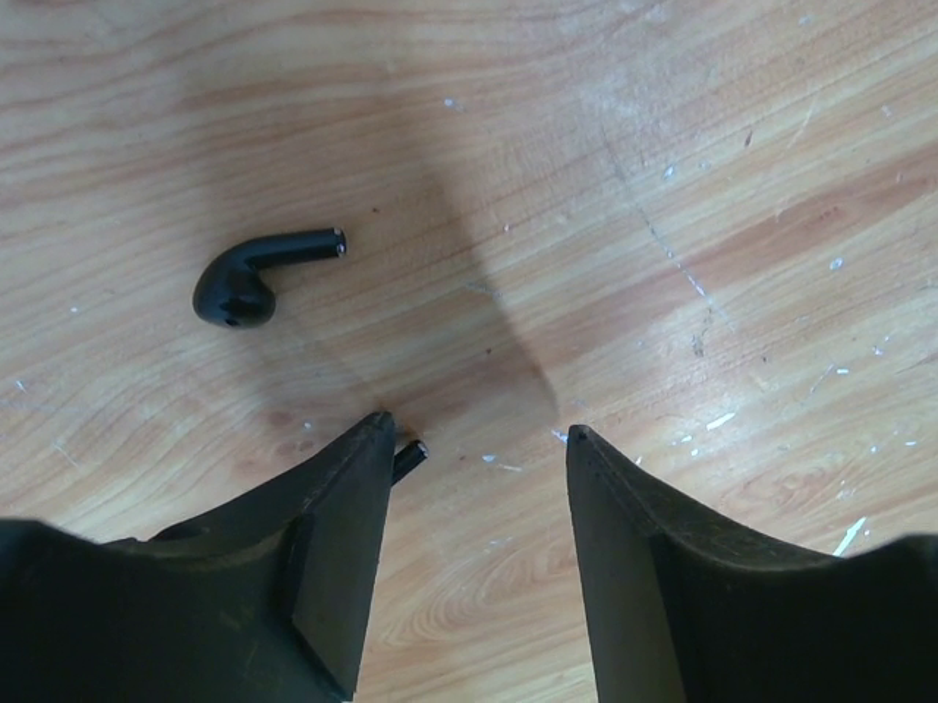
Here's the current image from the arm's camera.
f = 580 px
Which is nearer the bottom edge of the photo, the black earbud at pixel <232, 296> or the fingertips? the fingertips
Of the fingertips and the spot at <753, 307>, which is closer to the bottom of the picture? the fingertips
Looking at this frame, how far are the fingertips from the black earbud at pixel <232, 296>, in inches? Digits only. 2.7
